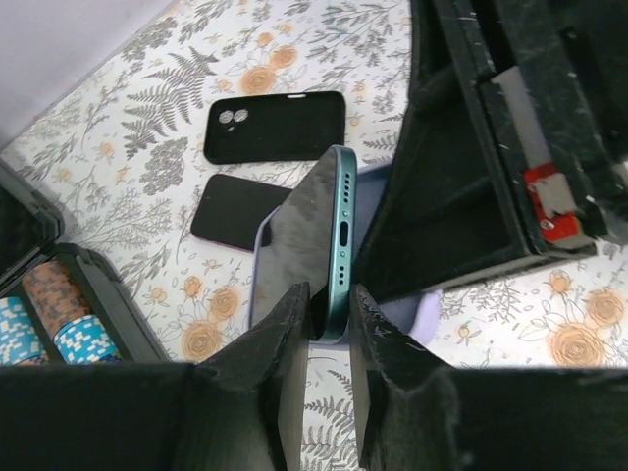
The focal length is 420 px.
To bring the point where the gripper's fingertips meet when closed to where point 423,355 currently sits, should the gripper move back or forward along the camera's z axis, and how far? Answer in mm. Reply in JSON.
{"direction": "back", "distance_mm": 66}

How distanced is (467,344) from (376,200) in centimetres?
23.3

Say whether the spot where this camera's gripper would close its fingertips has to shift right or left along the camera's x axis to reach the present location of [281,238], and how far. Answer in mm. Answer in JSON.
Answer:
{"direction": "left", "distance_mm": 19}

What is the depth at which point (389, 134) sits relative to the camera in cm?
42.2

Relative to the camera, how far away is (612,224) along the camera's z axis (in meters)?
0.10

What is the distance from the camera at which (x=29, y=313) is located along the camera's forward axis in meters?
0.39

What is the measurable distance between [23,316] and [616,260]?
52.0 cm

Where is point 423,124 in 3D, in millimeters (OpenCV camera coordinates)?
(37, -37, 140)

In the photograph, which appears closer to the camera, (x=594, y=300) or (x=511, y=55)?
(x=511, y=55)

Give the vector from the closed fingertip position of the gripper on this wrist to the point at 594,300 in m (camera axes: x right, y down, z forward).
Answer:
(0.225, 0.034, 0.184)

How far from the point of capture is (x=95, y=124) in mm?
518

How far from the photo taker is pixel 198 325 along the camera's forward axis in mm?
408

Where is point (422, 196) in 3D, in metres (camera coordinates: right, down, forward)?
(0.037, -0.013, 0.141)

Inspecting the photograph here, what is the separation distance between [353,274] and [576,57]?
9.6 cm

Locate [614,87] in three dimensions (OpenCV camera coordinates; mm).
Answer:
(74, -36, 99)

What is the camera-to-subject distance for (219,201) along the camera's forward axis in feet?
1.42

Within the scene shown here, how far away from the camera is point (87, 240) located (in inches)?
18.44

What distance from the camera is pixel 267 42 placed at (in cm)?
49.5

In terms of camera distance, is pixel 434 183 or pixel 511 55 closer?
pixel 511 55

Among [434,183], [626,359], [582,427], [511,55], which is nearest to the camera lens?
[582,427]

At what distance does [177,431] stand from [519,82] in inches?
4.43

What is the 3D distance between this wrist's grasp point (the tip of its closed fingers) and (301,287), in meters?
0.02

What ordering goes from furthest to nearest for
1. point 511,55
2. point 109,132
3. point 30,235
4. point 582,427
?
point 109,132 → point 30,235 → point 511,55 → point 582,427

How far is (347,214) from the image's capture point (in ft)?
0.46

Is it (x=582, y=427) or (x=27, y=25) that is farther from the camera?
(x=27, y=25)

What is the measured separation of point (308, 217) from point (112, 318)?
294 millimetres

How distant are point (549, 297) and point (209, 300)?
12.07 inches
